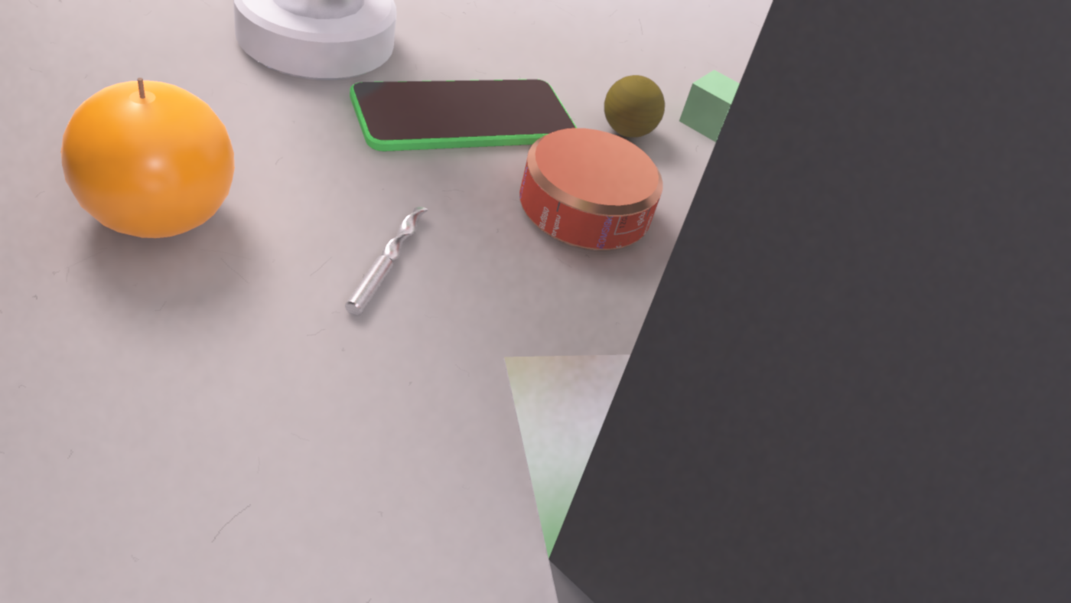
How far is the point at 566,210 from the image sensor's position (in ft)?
1.673

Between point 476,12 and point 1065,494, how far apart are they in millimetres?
609

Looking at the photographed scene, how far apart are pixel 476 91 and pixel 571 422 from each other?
0.930 feet

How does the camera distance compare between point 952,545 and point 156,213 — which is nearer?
point 952,545

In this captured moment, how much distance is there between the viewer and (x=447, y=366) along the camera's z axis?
44.4cm

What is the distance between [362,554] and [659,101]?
0.375 meters

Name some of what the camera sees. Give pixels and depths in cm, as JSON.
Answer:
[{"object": "ball", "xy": [634, 105], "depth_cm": 59.7}, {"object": "phone", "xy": [457, 113], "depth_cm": 59.3}]

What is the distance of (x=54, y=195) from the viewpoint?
18.74 inches

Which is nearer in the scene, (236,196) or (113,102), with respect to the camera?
(113,102)

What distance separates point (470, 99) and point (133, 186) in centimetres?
25.4

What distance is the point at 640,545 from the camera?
0.326 meters

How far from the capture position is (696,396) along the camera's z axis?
27.3 centimetres

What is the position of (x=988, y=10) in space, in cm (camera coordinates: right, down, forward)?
(8.9, -5.7, 17.2)

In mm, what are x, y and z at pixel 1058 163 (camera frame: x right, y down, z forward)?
(104, -28, 176)

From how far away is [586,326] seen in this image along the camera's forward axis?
19.05 inches

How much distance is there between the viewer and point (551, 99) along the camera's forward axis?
0.629 metres

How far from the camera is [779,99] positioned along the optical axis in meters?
0.211

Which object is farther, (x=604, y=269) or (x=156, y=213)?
(x=604, y=269)
